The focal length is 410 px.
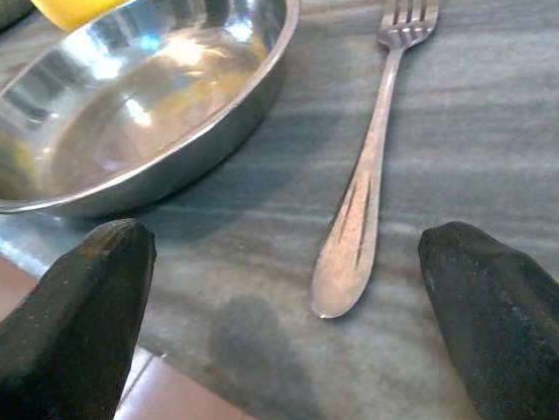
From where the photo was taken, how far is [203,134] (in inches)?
4.90

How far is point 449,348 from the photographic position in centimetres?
8.7

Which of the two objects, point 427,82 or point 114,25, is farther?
point 114,25

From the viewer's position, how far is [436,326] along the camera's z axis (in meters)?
0.092

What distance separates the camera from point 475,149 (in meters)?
0.119

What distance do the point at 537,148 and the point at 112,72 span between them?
0.674ft

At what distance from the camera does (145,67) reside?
223 millimetres

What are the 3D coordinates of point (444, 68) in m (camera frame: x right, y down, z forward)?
(0.057, -0.050, 0.144)

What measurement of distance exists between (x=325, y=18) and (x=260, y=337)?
153 mm

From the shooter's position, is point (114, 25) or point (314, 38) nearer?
point (314, 38)

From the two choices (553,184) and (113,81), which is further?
(113,81)

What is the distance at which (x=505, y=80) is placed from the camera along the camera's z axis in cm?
13.2

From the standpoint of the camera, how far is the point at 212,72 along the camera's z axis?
0.196 metres

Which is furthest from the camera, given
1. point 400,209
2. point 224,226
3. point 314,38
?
point 314,38

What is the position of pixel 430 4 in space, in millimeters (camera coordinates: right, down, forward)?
(62, -85, 171)

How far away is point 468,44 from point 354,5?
6.6cm

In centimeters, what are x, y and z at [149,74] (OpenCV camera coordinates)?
(-6.9, -7.2, 21.8)

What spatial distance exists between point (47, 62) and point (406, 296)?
217 mm

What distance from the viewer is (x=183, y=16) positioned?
218 millimetres

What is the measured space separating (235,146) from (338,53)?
0.062m

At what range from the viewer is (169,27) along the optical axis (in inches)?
8.72

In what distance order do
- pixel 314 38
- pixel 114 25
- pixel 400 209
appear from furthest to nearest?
pixel 114 25
pixel 314 38
pixel 400 209

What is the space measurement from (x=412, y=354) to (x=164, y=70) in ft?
0.609
